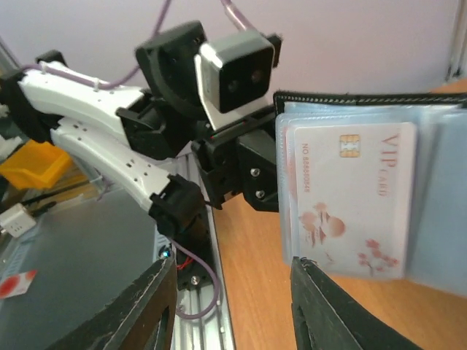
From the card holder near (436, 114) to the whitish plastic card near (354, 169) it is 4.1 cm.
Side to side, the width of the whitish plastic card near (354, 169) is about 5.5 cm.
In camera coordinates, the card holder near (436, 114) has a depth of 12.0 cm.
